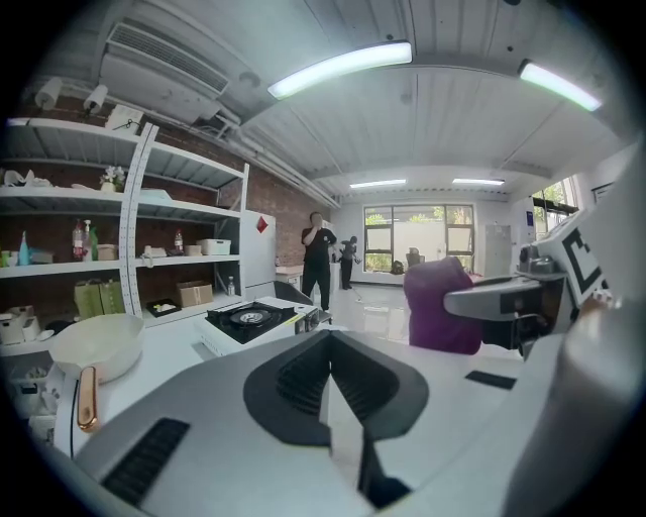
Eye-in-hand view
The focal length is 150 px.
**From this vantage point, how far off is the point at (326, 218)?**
about 503.3 centimeters

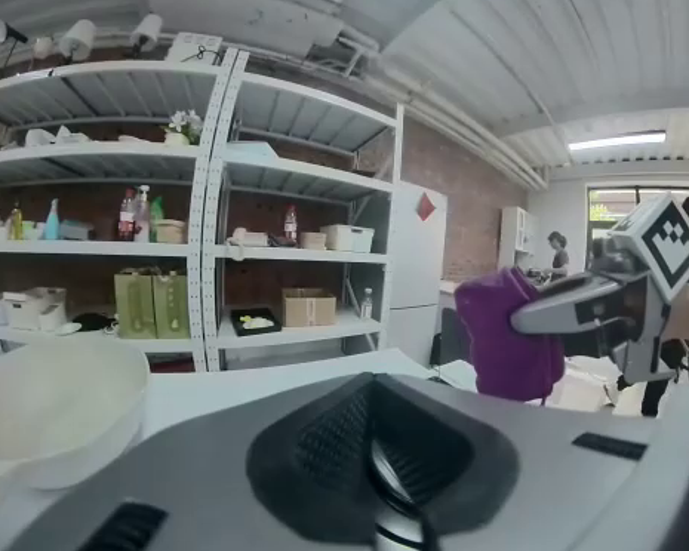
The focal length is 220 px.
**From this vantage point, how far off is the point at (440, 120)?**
about 193.8 centimeters

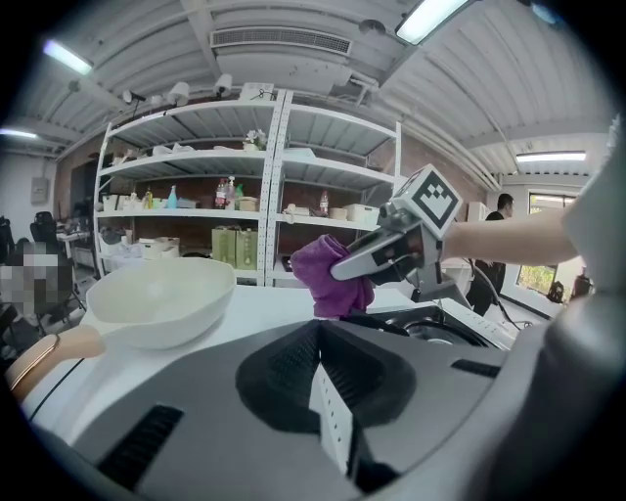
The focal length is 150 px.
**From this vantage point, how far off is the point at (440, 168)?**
about 195.2 centimeters

